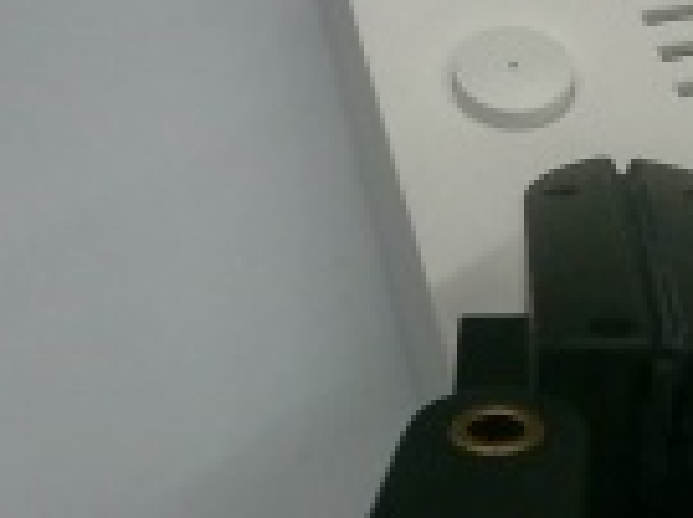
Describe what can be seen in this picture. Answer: A black gripper with a brass-coloured ring set into it fills the lower right. Behind it is a white casing with a raised round piece and some slots near the top right corner. The left side is a plain, pale grey-blue surface.
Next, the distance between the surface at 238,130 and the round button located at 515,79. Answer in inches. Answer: 2 inches
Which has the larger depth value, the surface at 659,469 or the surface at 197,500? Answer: the surface at 197,500
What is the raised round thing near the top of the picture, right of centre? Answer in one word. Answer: Button
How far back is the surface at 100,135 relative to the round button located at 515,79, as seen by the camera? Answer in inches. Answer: 2 inches
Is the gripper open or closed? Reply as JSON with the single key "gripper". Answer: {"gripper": "closed"}
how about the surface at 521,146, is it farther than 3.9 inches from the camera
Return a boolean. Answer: true
